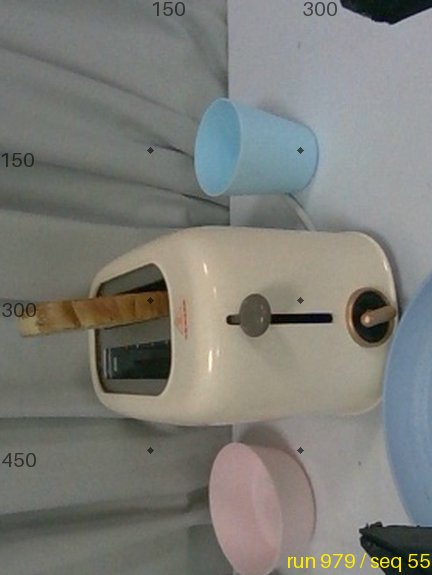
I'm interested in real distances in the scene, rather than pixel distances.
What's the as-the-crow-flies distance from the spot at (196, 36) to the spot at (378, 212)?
0.291 meters
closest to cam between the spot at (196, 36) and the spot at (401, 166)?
the spot at (401, 166)
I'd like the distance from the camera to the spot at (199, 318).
0.365 meters
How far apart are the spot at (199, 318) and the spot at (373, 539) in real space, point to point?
0.274 meters
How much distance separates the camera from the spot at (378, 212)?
0.463 meters
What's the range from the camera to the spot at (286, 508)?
0.485 meters
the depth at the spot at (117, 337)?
0.483 meters
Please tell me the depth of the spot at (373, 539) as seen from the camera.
0.093 meters
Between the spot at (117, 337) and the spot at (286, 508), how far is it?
0.193 meters
